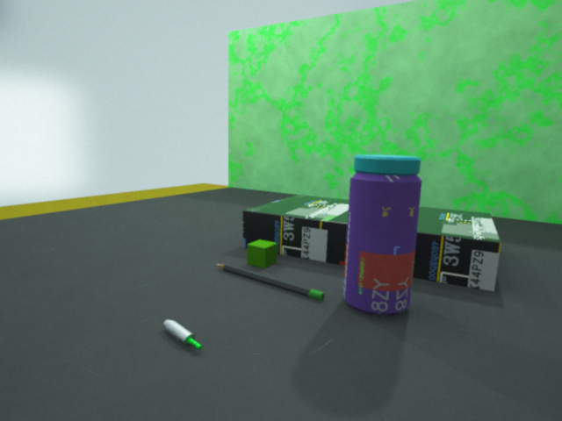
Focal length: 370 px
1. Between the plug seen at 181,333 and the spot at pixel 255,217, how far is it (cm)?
~25.1 cm
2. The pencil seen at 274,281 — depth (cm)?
~38.7 cm
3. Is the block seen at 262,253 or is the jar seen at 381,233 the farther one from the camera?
The block
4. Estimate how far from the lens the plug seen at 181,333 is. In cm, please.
~27.6 cm
